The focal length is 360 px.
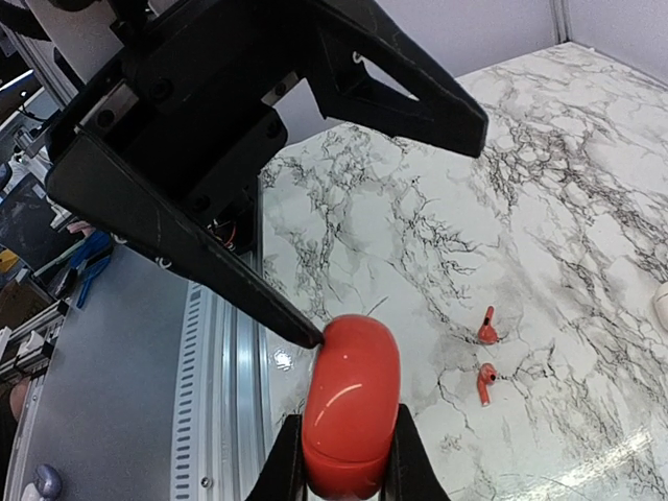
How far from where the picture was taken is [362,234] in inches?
16.46

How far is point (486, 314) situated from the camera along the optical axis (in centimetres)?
27.7

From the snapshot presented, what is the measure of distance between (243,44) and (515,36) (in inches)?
30.72

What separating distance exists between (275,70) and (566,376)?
0.914 feet

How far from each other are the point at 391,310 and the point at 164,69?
28.9 centimetres

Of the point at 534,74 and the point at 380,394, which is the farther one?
the point at 534,74

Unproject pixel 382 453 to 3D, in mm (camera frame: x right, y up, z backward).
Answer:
(12, -43, -67)

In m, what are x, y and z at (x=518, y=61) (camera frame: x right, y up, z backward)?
(0.375, 0.363, -0.564)

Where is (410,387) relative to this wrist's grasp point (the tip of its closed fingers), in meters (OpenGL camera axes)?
(0.068, -0.062, -0.178)

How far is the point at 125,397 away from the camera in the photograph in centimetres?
39.4

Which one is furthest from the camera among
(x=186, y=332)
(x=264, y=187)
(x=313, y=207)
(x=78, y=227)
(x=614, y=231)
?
(x=78, y=227)

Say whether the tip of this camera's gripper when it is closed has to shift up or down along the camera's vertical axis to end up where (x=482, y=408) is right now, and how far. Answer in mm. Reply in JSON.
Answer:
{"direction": "down", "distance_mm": 70}

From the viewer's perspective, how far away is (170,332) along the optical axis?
443 millimetres

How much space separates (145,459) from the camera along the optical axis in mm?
316

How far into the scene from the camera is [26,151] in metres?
0.643

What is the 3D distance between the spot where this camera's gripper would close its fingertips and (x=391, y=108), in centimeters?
9.9

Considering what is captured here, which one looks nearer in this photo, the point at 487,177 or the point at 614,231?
the point at 614,231

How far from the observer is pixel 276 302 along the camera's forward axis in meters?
0.072

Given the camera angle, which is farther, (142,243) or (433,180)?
(433,180)

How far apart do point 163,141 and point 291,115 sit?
614mm

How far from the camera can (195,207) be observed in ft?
0.419

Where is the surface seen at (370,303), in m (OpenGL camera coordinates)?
(0.044, -0.054, -0.347)

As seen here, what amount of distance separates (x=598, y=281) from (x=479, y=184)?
0.184m

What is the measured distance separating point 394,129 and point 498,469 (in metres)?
0.235

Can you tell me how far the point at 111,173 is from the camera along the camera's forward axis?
2.89 inches

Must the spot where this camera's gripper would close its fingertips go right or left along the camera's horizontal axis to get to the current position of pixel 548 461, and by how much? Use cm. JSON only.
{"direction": "right", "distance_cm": 15.5}

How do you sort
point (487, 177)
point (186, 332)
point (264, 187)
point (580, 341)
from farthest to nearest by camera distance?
point (264, 187) → point (186, 332) → point (487, 177) → point (580, 341)
